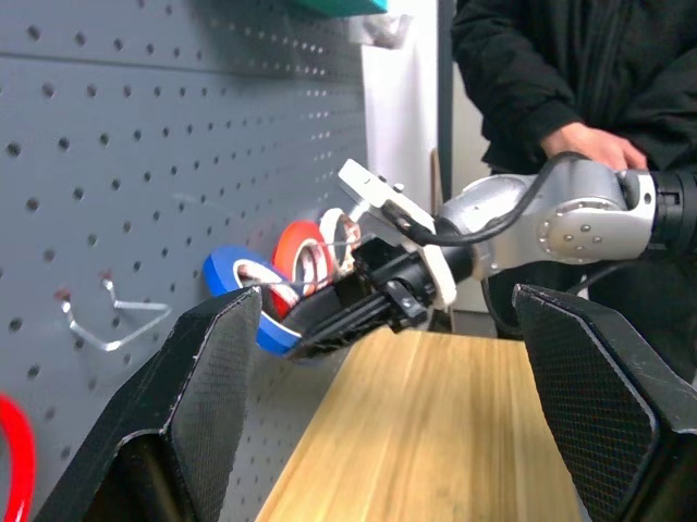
- Does the person seen at <588, 77> lie farther from the camera than the surface at <184, 92>? True or false?
- true
- Depth check: which is nearer the camera, the surface at <363, 435> or the surface at <391, 502>?
- the surface at <391, 502>
- For this image, determine the depth of the surface at <488, 476>. Give it in inches.
- 16.0 inches
- What distance separates the surface at <268, 414> from the camera? Give it in inches.
- 16.3 inches
- How far into the scene is the surface at <118, 42>, counting from the camera? Give it in inches.
- 9.3 inches
- In three-dimensional space, how far apart are the surface at <363, 435> and the person seen at <588, 77>? Give it in inches.
- 24.2 inches
- Depth of the surface at <204, 64> from the viewer? Give it in inches.
- 12.0 inches
